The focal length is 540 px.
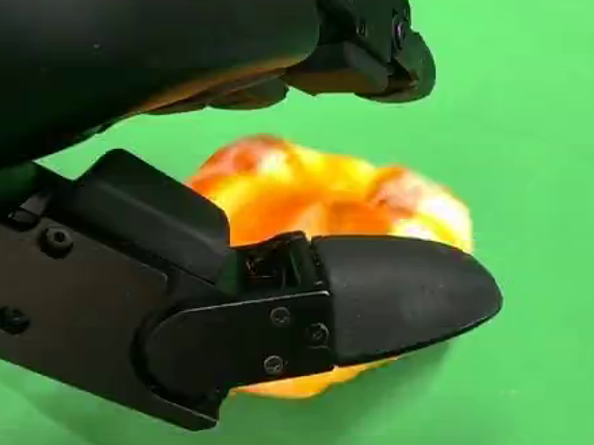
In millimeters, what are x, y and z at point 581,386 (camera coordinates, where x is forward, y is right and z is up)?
(166, 90, -53)

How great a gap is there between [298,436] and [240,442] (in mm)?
18

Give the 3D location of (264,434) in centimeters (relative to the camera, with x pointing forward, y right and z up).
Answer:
(16.5, -1.0, -6.5)

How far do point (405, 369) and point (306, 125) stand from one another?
144mm

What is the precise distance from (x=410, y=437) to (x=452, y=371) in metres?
0.026

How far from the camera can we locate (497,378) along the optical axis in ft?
0.555

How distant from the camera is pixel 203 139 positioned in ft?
0.898

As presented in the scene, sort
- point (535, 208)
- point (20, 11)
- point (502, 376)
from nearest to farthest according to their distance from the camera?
point (20, 11)
point (502, 376)
point (535, 208)

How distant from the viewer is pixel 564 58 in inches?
12.82

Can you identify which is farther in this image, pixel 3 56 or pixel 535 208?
pixel 535 208

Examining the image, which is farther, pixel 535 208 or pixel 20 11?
pixel 535 208

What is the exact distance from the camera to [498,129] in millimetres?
271

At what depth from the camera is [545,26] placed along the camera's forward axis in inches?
14.24

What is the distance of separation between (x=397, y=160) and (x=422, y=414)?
0.126m

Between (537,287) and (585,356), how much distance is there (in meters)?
0.031

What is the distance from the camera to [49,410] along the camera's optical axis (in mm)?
180

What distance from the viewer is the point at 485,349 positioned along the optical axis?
0.178 meters

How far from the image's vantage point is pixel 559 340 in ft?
0.584

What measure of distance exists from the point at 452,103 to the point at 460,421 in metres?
0.184

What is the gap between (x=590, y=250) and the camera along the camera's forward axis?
208 millimetres

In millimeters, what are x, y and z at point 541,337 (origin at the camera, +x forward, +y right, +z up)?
(179, 84, -40)

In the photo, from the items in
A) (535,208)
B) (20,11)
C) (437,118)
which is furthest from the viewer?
(437,118)
